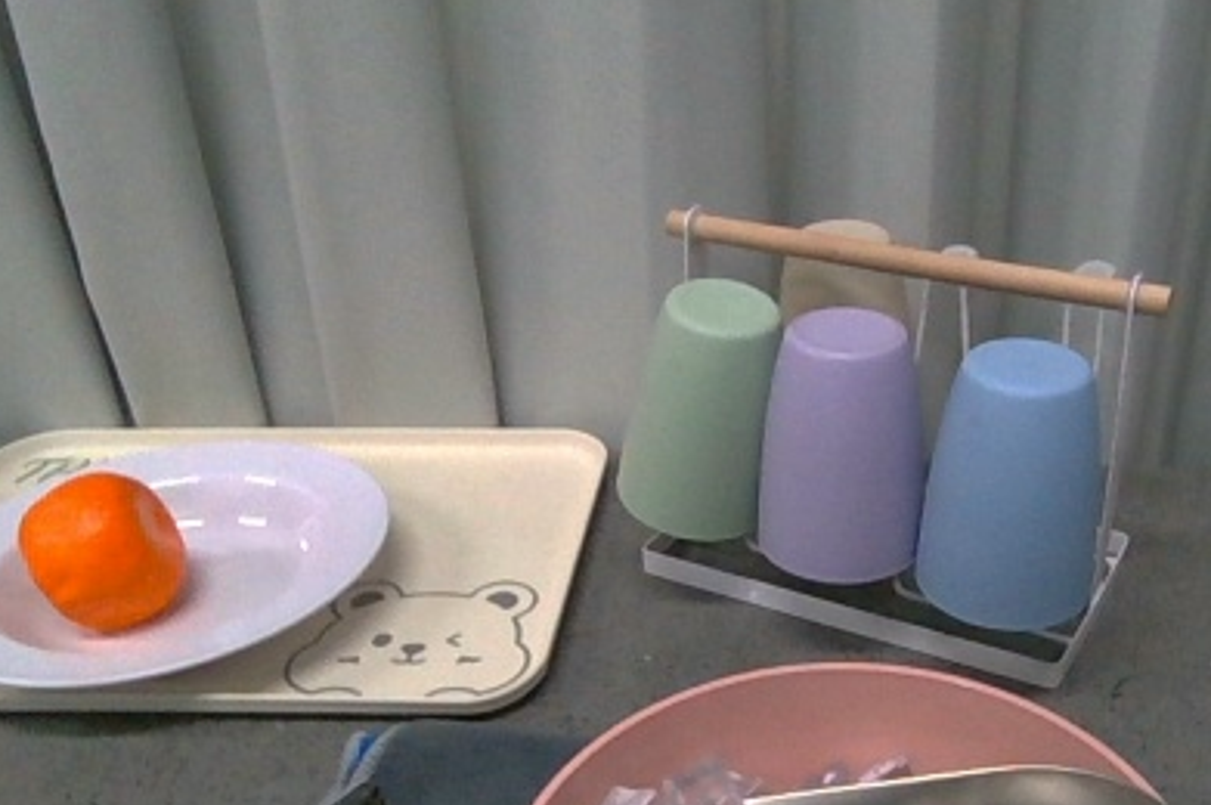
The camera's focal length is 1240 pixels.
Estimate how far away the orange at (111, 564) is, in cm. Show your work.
True span: about 7.7 cm
Opposite edges: (69, 480), (141, 624)
Span in the image = sqrt((141 - 69)^2 + (624 - 480)^2) = 161 px
Distance from the camera = focal length * true span / span in the image = 1240 * 7.7 / 161 = 59.3 cm
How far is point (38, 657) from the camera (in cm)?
57.4
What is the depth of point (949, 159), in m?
0.67
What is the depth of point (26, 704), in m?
0.57
